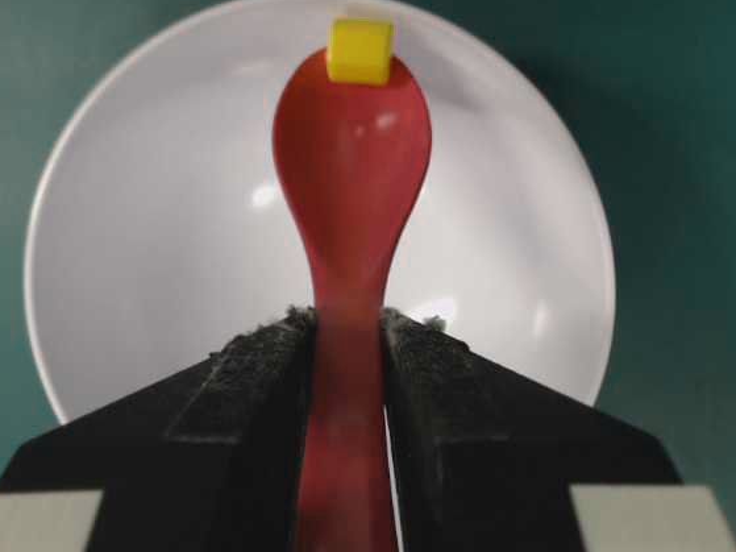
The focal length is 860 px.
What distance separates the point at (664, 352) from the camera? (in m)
Approx. 0.273 m
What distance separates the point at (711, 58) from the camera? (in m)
Approx. 0.261 m
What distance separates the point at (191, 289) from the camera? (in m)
Approx. 0.264 m
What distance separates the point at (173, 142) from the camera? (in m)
Approx. 0.245 m
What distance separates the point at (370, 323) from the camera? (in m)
Approx. 0.163 m
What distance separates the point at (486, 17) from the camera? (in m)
Approx. 0.268 m
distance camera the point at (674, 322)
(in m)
Approx. 0.271 m
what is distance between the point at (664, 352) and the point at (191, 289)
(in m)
Approx. 0.151 m
